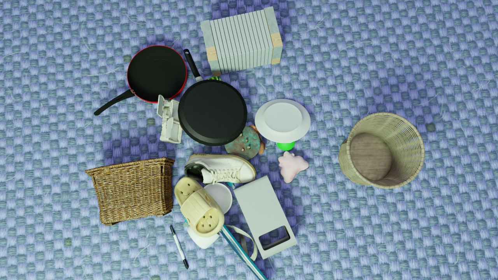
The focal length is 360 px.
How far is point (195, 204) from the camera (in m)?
1.198
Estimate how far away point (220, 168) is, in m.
1.109
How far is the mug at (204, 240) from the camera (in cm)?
115.2
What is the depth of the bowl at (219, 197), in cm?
119.0
